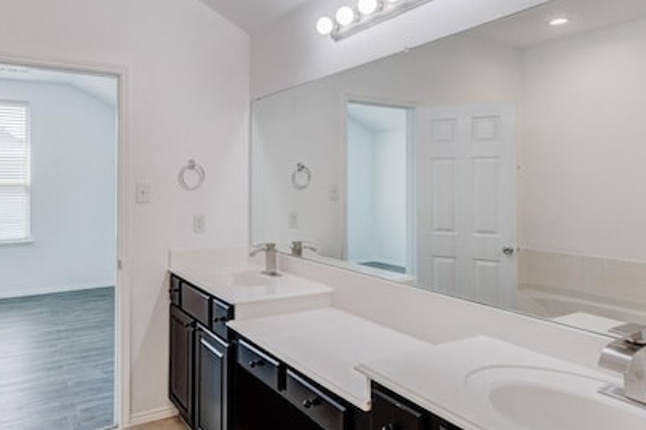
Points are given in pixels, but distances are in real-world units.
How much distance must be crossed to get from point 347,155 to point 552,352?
123 cm

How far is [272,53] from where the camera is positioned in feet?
9.00

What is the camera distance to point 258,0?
254 cm

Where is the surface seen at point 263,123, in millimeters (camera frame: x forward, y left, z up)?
(2911, 388, 583)

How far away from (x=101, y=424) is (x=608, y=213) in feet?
8.83

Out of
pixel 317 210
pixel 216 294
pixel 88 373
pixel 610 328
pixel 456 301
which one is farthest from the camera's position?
pixel 88 373

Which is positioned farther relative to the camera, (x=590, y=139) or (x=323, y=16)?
(x=323, y=16)

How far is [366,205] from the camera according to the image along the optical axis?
2.29 metres

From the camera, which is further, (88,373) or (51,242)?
(51,242)

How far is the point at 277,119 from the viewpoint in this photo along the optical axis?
111 inches

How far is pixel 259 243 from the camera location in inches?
117

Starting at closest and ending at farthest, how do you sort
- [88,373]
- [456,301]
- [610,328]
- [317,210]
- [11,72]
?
[610,328]
[456,301]
[317,210]
[88,373]
[11,72]

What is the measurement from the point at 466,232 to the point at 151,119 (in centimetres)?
184

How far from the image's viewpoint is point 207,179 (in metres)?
2.86

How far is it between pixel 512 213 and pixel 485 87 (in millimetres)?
445

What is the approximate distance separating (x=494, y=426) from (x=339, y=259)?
1.37m

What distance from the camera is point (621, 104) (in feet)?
4.55

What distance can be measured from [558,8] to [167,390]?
8.83 feet

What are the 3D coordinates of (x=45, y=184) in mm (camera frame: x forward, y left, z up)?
(5234, 3330, 361)

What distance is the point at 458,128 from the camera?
1.83 m

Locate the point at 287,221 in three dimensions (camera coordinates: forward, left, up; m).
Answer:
(2.78, 0.22, -0.03)

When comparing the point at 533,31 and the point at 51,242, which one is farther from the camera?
the point at 51,242

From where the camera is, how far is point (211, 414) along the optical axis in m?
2.27
